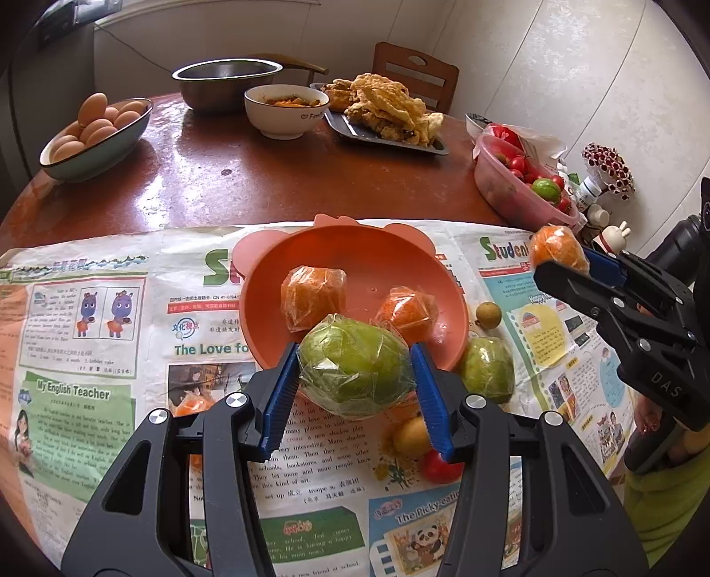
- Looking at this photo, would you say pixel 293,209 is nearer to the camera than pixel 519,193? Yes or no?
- yes
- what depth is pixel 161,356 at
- about 13.9 cm
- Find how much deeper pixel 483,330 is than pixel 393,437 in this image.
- about 7.2 cm
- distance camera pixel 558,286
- about 11.2 cm
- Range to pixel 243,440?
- about 6.3 cm
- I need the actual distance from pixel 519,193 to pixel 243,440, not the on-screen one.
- about 38.1 cm
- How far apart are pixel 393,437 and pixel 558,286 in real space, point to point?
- about 12.8 cm
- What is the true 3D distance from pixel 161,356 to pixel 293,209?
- about 17.2 cm
